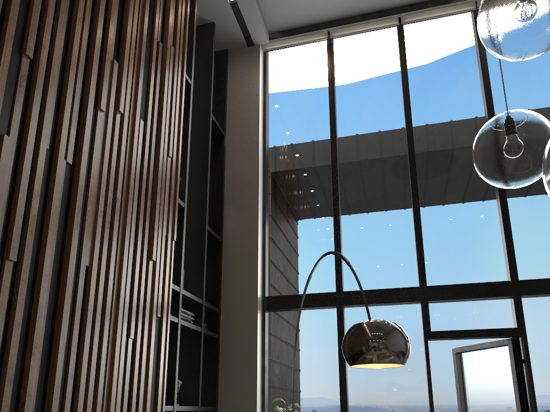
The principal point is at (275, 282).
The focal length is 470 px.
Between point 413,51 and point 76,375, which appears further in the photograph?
point 413,51

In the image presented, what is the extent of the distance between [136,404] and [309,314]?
96.5 inches

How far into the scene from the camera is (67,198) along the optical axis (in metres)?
2.59

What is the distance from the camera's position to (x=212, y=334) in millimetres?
4869

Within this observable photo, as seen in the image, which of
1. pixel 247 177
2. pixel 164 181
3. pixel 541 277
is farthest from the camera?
pixel 247 177

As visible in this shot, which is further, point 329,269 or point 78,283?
point 329,269

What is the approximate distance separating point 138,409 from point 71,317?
2.87ft

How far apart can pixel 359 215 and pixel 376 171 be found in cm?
56

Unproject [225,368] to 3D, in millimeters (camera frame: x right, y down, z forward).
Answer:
(-517, 909, 4942)

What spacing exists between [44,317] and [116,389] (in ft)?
2.49

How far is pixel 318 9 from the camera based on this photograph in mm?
5652

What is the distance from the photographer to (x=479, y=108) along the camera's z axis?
5.24m

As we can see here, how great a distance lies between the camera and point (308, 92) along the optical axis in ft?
19.3

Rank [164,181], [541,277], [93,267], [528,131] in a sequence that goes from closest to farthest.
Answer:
[528,131]
[93,267]
[164,181]
[541,277]

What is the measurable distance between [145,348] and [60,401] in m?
0.85

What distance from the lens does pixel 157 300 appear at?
346 cm

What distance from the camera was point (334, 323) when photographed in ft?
16.5

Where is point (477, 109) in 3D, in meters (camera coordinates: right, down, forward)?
(2.26, -1.93, 5.25)

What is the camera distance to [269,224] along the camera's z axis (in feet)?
18.2

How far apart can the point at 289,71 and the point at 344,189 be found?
6.08 ft

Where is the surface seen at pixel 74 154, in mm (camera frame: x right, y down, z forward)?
(-1138, -725, 2668)

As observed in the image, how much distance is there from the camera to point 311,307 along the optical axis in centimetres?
505

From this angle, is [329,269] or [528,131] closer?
[528,131]
